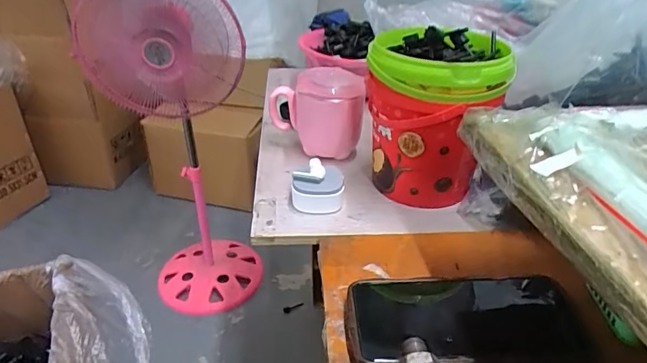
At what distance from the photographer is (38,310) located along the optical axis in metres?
0.815

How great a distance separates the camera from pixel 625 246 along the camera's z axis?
0.202m

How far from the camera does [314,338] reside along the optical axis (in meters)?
1.182

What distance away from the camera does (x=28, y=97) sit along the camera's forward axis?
1.678 metres

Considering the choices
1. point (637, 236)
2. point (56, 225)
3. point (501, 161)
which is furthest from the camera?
point (56, 225)

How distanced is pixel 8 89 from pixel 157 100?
0.896 meters

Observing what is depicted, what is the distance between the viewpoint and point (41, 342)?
825 millimetres

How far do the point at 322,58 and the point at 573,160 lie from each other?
1.541ft

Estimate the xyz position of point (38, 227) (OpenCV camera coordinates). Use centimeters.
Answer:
(-100.5, 16.3, 160.7)

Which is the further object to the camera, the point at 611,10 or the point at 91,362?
the point at 91,362

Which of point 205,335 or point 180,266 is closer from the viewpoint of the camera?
point 205,335

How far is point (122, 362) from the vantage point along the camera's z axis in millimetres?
787

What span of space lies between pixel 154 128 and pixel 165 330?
0.704 meters

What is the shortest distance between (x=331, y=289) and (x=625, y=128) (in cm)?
23.3

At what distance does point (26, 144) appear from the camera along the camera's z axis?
159.1cm

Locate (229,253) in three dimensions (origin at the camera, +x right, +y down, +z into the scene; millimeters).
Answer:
(-291, 223, 1412)

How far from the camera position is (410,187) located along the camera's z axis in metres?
0.460

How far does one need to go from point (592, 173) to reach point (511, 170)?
0.142 ft

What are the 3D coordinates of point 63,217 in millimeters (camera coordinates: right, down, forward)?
(-960, 134, 1684)

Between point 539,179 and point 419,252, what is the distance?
0.546 ft

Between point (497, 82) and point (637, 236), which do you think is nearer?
point (637, 236)

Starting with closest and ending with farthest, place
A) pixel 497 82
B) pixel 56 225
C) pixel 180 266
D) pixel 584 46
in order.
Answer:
pixel 497 82, pixel 584 46, pixel 180 266, pixel 56 225

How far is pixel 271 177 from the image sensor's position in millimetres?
508
